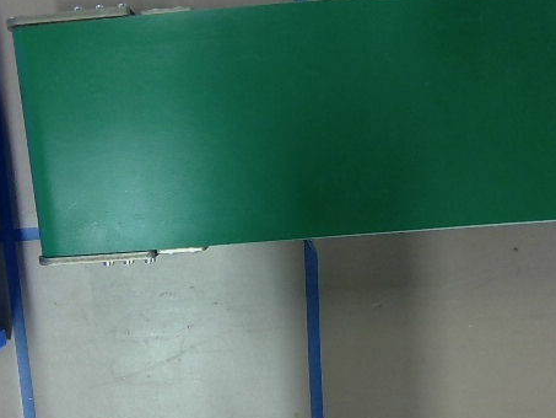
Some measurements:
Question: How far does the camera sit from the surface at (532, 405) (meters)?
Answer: 0.467 m

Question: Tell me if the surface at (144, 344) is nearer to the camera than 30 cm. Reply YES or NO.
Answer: NO

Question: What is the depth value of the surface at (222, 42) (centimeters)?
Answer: 36.9 cm

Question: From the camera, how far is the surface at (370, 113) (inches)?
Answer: 14.8 in

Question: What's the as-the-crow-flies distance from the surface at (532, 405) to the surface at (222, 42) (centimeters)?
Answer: 37.5 cm

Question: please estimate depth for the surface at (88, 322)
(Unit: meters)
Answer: 0.453 m

